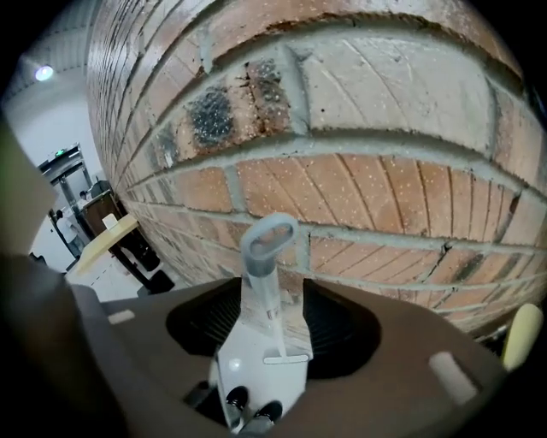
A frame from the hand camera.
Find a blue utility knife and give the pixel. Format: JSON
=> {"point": null}
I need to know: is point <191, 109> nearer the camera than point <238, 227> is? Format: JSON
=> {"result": true}
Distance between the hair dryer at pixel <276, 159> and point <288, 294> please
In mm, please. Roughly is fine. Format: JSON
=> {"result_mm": null}
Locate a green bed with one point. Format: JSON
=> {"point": null}
